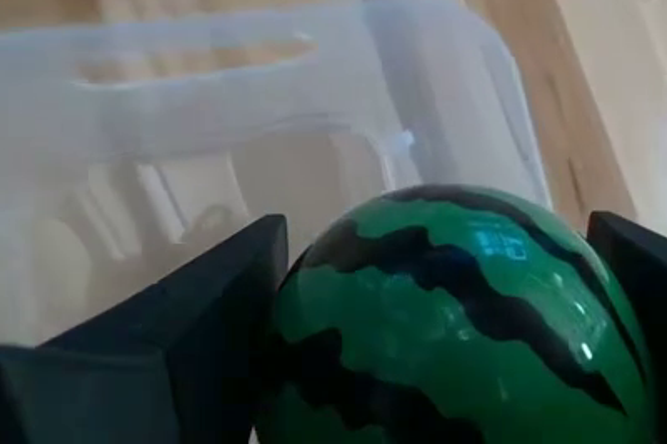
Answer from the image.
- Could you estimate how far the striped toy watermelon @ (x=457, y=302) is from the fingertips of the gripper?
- 1.7 in
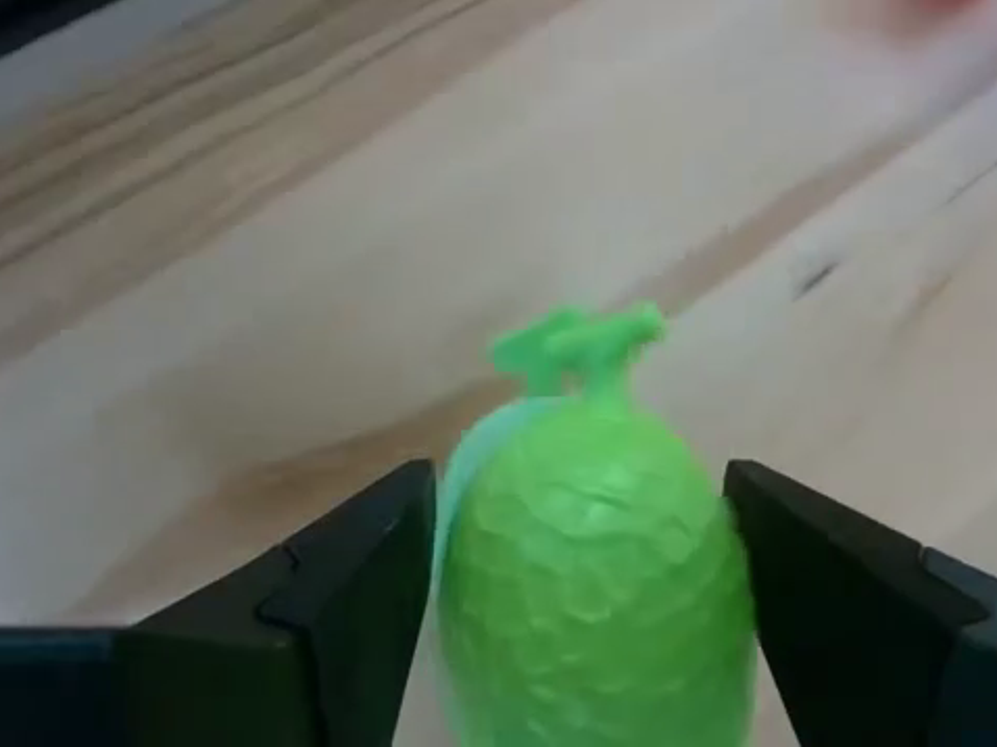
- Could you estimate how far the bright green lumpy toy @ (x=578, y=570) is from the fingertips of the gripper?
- 1.0 in
